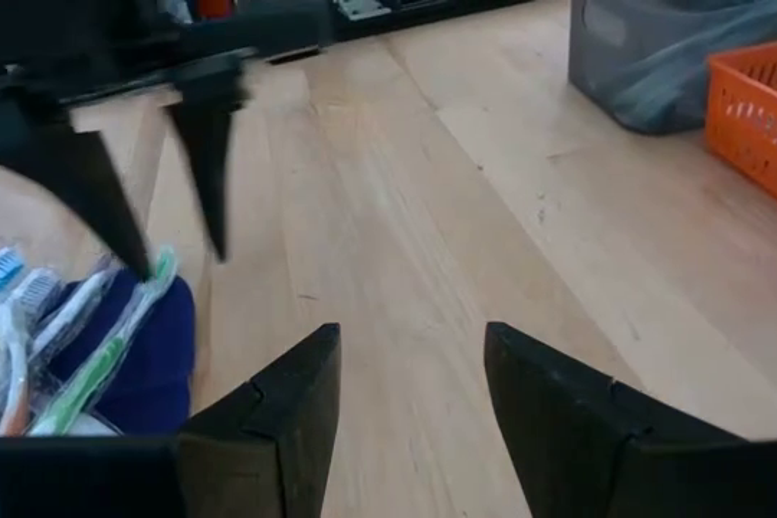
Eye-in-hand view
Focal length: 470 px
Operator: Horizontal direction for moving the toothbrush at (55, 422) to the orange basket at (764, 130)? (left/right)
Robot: Right
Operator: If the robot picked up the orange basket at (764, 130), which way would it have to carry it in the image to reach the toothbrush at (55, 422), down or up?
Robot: Down
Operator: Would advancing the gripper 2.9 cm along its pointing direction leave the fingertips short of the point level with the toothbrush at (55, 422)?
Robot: Yep
